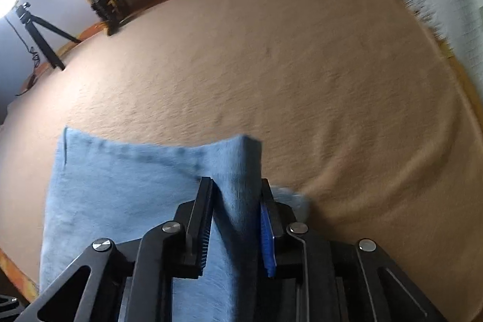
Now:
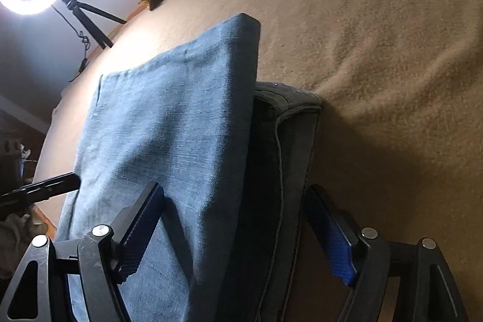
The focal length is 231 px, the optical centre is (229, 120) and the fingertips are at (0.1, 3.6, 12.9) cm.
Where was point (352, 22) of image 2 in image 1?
[338, 113]
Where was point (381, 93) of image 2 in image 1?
[360, 196]
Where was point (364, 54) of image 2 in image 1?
[348, 155]
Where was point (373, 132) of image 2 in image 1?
[350, 231]
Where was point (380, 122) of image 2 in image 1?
[356, 222]
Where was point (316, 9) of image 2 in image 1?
[302, 89]
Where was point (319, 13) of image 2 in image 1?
[306, 96]
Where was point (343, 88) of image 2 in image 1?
[328, 191]
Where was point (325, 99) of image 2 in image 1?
[311, 201]
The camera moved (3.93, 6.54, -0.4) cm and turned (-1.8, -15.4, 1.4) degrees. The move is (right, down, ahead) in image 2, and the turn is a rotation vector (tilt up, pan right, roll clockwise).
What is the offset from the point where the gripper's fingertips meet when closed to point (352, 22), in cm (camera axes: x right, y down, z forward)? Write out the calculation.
Same point in image 1: (338, 113)
Lens distortion: too large to triangulate
Depth ≈ 15.3 cm
Right of the camera ≈ 9.8 cm
Down from the camera ≈ -7.9 cm
From the fingertips = (right, down, depth) - fingertips = (9.8, -7.9, 15.3) - (0.1, 3.6, 12.9) = (9.7, -11.5, 2.4) cm
If I closed now, would that point be between the fingertips? no
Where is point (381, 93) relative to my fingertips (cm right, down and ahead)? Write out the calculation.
Same point in image 1: (360, 196)
Lens distortion: too large to triangulate
Depth ≈ 11.8 cm
Right of the camera ≈ 9.3 cm
Down from the camera ≈ -1.6 cm
From the fingertips = (right, down, depth) - fingertips = (9.3, -1.6, 11.8) - (0.1, 3.6, 12.9) = (9.2, -5.2, -1.1) cm
If I closed now, would that point be between the fingertips? no
